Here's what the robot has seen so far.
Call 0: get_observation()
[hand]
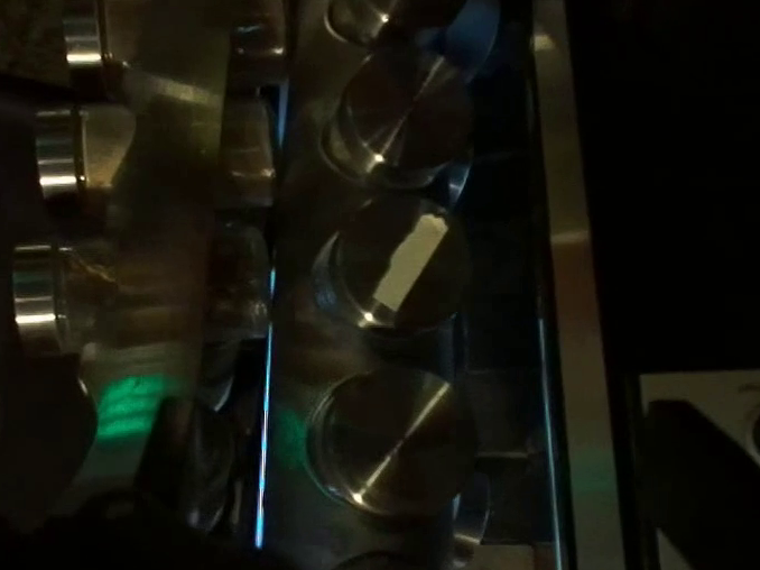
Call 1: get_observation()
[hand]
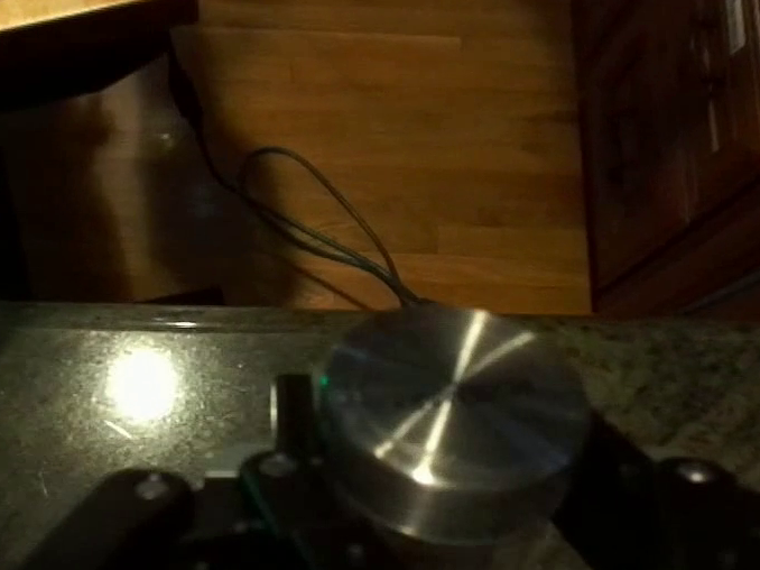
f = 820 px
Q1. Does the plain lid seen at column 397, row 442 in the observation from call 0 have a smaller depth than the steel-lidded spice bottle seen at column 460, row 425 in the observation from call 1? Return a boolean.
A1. False

